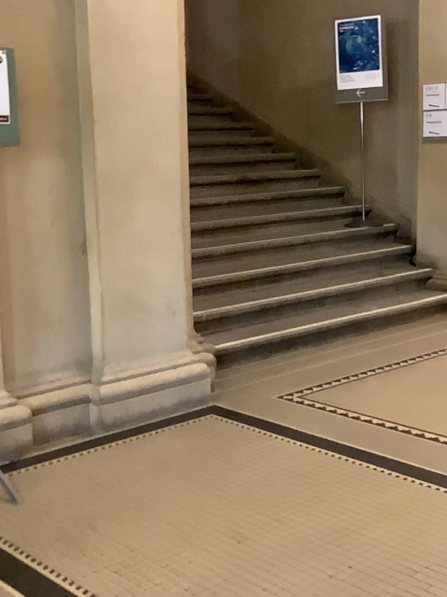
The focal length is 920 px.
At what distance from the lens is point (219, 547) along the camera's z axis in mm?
3278

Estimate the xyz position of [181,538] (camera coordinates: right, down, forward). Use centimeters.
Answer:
(-15, 86, 335)

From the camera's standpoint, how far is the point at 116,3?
4.46 meters

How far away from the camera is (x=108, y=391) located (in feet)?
15.2

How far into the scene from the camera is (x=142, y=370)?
4.80m

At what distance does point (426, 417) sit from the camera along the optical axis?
4643 mm

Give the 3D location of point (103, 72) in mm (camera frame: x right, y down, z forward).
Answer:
(-583, -1098, 4472)

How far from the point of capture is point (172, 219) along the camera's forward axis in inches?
191

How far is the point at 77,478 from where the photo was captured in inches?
156

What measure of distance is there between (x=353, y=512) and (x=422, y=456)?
2.30ft

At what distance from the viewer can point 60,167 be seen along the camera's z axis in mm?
4487

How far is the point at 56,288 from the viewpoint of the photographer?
4.54 m

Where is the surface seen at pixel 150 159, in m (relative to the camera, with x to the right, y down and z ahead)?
(-0.37, -0.71, 4.67)
